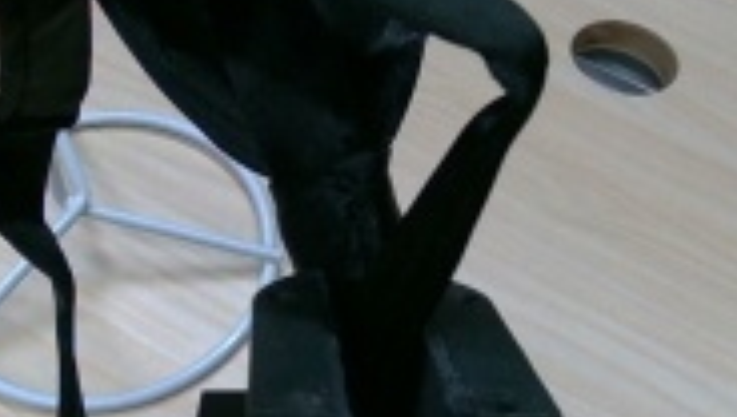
### Tell me how far it is between the spot at pixel column 602, row 42 and the black strap at column 242, row 34. In cm, please. Format: JSON
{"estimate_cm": 37.6}

### Tell me how far it is between the spot at pixel column 338, row 346 and the spot at pixel column 566, row 230. In cm, please. Format: JSON
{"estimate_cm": 28.2}

### Tell me how far it is between the spot at pixel column 398, row 190 and the spot at pixel column 618, row 198. In cm, please. Format: JSON
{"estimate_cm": 9.1}

### Tell me how far it is between the spot at pixel column 690, row 354 and the spot at pixel column 414, row 142. In cm, please. Format: JSON
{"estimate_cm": 13.8}

